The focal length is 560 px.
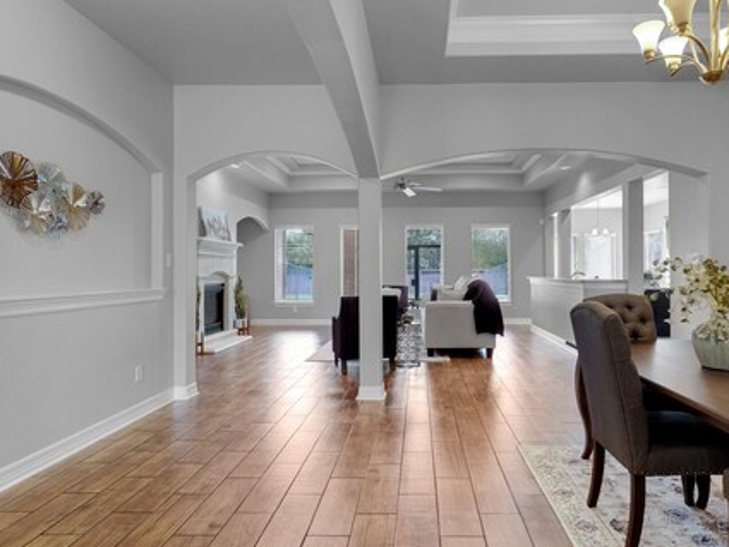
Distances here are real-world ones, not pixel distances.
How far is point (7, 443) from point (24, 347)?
0.51 meters

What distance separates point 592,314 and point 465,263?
912 centimetres

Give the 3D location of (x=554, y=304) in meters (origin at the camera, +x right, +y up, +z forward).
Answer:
(2.92, -0.47, 8.27)

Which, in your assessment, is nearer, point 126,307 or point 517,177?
point 126,307

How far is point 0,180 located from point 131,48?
160 cm

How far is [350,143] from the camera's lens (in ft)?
13.1

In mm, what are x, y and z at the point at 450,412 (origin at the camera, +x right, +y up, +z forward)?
(690, -1101, 4373)

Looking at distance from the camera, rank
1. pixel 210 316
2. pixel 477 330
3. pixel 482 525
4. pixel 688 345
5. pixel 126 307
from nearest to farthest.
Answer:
1. pixel 482 525
2. pixel 688 345
3. pixel 126 307
4. pixel 477 330
5. pixel 210 316

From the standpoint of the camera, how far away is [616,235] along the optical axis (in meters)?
13.2

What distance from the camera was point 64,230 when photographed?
3638 mm

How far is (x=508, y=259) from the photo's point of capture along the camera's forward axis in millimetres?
11094

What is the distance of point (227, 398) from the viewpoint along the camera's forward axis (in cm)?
506

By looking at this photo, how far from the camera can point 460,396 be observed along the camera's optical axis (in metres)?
4.90

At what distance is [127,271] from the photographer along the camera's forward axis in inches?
173

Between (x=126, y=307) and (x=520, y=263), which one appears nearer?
(x=126, y=307)

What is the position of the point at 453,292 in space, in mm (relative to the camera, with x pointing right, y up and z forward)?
(1291, -270, 7855)

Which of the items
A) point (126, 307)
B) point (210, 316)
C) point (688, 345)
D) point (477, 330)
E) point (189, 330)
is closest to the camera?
point (688, 345)

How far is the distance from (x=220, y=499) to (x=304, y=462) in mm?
611

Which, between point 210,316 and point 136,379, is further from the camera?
point 210,316

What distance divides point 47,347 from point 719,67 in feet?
13.1

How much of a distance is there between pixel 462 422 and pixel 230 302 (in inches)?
246

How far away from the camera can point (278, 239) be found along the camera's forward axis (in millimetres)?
11538

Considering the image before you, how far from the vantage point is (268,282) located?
1142 centimetres
